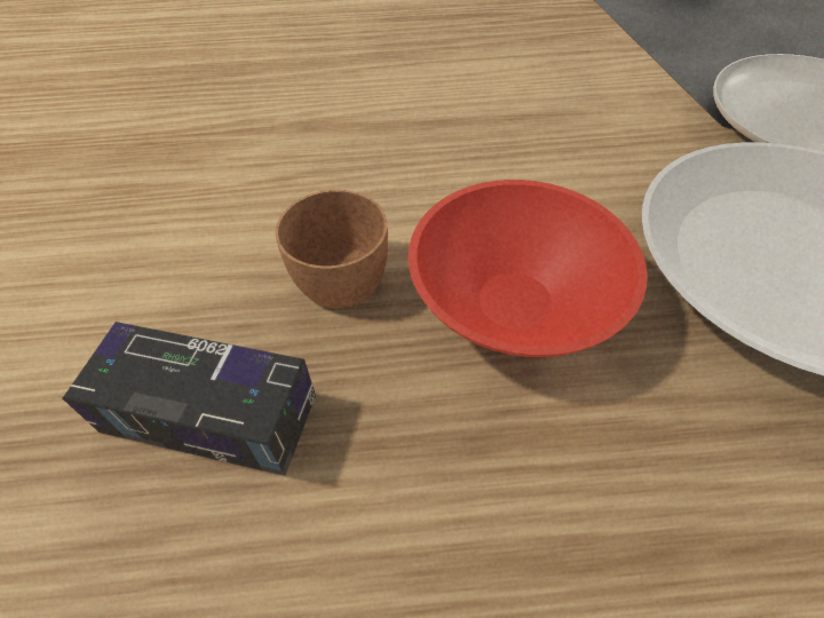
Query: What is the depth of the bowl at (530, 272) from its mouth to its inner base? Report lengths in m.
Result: about 0.040 meters
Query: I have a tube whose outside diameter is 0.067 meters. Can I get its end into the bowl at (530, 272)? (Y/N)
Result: Y
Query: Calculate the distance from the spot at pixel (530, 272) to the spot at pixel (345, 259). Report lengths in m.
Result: about 0.120 meters
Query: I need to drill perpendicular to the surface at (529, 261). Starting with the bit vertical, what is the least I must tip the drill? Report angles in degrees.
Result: about 37 deg
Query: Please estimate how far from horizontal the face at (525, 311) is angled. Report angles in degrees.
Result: about 0 deg
